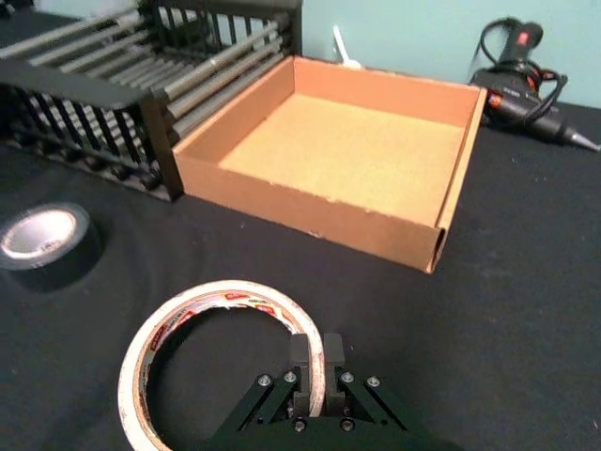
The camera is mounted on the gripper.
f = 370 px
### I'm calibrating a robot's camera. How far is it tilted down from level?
Approximately 44 deg

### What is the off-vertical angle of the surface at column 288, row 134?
Approximately 90 deg

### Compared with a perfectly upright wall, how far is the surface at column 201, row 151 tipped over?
Approximately 1 deg

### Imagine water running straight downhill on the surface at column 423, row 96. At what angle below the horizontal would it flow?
Approximately 87 deg

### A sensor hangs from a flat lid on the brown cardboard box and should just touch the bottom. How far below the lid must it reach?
Approximately 1.5 inches

